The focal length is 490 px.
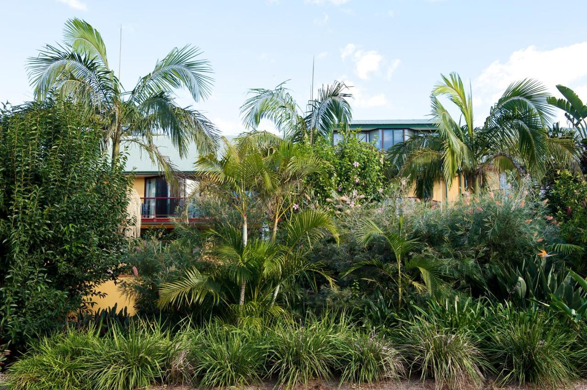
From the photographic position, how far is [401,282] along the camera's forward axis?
7.94 meters

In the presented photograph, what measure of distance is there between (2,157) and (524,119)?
477 inches

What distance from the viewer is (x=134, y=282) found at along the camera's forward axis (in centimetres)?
868

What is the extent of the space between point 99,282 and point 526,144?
10.8 m

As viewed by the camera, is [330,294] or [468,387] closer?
[468,387]

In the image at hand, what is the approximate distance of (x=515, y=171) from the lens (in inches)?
437

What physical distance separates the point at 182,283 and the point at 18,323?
223 centimetres

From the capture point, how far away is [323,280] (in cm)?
920

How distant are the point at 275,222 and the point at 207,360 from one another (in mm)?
3224

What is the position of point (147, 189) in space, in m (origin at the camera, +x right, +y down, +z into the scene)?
(-7.21, -0.25, 24.08)

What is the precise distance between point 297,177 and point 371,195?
2.61 metres

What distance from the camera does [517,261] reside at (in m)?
8.44

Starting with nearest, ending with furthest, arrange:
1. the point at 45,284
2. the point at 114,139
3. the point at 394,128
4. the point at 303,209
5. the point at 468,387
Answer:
the point at 468,387, the point at 45,284, the point at 303,209, the point at 114,139, the point at 394,128

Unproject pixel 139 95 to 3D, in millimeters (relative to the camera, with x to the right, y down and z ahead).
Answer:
(-3822, -2484, 12117)

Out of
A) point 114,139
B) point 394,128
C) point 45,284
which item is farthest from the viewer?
point 394,128

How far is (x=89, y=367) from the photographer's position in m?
5.76

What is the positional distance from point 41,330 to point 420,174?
35.3 feet

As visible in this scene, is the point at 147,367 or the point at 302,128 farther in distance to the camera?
the point at 302,128

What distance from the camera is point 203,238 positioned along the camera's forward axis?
8.88 metres

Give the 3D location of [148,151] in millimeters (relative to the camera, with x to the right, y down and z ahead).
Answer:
(-3862, -1171, 12977)

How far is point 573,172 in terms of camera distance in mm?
12992

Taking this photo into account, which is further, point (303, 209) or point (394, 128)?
point (394, 128)

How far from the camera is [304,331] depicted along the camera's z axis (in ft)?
20.4
